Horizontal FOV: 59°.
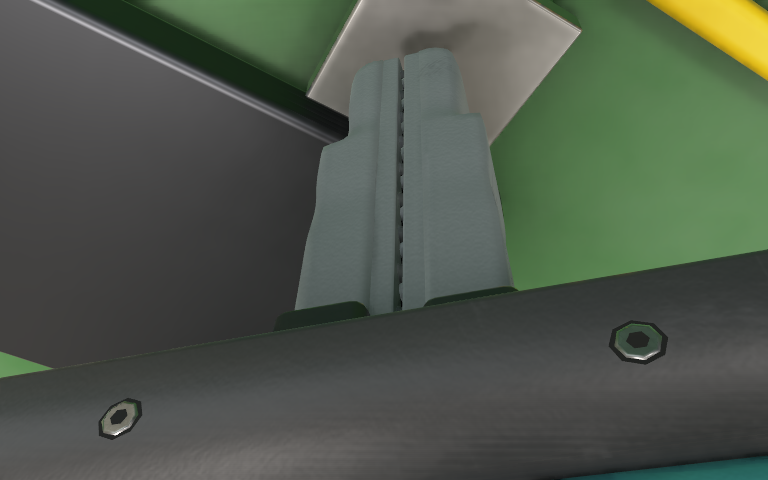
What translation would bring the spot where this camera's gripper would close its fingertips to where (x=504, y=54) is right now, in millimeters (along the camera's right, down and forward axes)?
(23, -13, 15)

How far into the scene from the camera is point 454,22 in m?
0.160

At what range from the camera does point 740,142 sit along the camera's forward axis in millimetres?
189

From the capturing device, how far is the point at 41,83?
0.165 meters

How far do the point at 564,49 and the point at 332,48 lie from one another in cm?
5.6

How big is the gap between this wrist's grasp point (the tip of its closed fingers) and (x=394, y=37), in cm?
2.2

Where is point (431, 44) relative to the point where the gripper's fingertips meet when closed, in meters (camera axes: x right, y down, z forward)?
(0.005, -0.015, 0.014)

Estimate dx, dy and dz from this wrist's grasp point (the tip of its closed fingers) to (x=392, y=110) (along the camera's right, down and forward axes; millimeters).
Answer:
(-5, 8, -23)

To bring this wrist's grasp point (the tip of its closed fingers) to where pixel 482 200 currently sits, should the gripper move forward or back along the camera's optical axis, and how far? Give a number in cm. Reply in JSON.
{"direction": "back", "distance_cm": 5.0}

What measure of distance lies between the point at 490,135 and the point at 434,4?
39 millimetres

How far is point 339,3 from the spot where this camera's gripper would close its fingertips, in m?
0.035

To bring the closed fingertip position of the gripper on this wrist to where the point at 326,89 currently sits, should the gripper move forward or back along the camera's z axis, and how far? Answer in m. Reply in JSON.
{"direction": "forward", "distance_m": 0.023}

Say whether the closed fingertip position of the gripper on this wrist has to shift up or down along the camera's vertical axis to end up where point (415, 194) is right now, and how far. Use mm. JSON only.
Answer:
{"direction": "down", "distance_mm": 25}

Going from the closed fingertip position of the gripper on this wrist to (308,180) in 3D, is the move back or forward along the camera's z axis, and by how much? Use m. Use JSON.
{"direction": "forward", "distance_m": 0.033}

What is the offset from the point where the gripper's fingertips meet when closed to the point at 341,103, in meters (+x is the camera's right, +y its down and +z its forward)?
(-0.017, -0.003, 0.026)

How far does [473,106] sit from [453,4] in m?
0.028

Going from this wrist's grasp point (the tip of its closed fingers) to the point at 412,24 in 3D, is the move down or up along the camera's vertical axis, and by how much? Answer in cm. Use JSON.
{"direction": "up", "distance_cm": 1.9}

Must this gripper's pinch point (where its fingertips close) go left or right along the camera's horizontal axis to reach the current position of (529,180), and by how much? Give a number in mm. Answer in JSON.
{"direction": "right", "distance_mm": 37}

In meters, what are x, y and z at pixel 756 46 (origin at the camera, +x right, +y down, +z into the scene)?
(0.088, -0.045, 0.159)

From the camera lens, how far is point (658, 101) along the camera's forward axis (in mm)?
181
